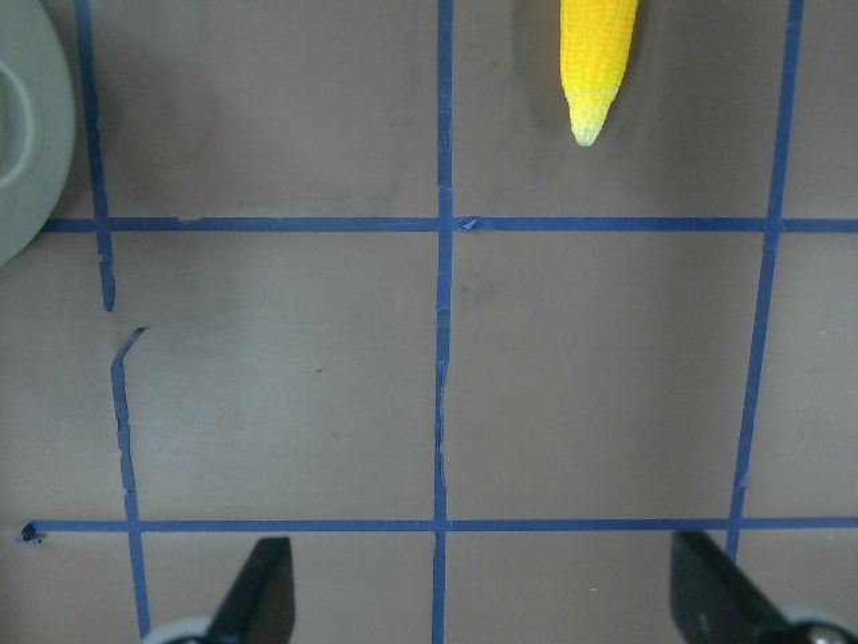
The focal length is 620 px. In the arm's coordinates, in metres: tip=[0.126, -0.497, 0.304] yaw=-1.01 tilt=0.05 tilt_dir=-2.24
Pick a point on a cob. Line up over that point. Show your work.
Cob: pixel (597, 27)
Spot straight below the gripper: (443, 339)
Gap right in the picture ≈ 0.096 m
Gap up in the picture ≈ 0.200 m
Picture right, in the arm's axes = (cos(yaw), sin(yaw)) = (cos(-1.01), sin(-1.01)) = (0.532, -0.847)
Picture up, in the arm's axes = (-sin(yaw), cos(yaw)) = (0.847, 0.532)
Move = gap right × picture right + gap up × picture up = 0.096 × (0.532, -0.847) + 0.200 × (0.847, 0.532) = (0.220, 0.025) m
New position = tip + move = (0.126, -0.497) + (0.220, 0.025) = (0.346, -0.472) m
Length of the move = √(0.220² + 0.025²) = 0.221 m
Lined up before the move (within 0.02 m)? 0.221 ≥ 0.02, so no
